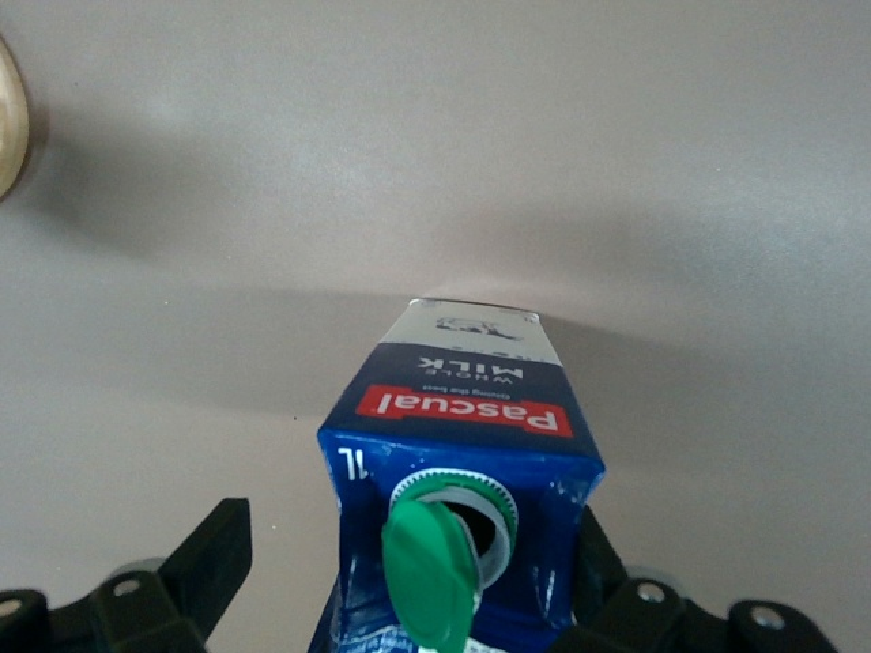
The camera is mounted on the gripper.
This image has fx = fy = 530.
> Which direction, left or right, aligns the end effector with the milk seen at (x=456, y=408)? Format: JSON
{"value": "right"}
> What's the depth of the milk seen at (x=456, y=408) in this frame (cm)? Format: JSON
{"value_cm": 14.7}
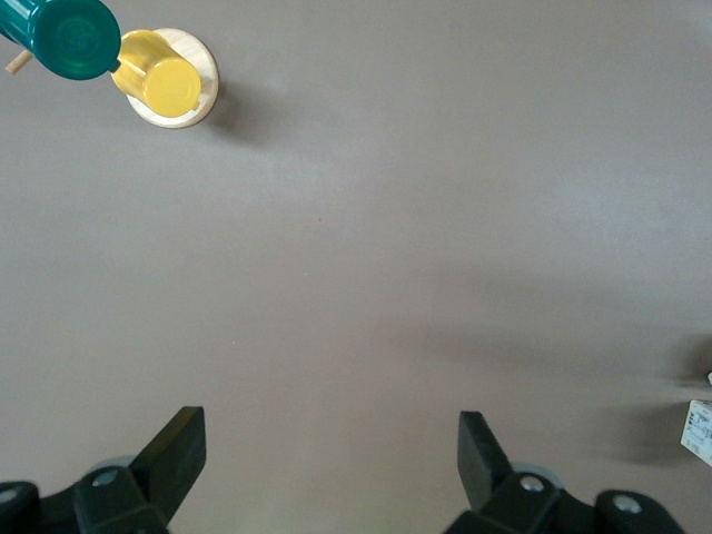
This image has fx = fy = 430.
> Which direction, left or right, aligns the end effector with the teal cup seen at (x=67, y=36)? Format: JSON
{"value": "left"}
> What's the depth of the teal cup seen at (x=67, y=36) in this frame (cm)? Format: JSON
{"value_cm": 32.9}
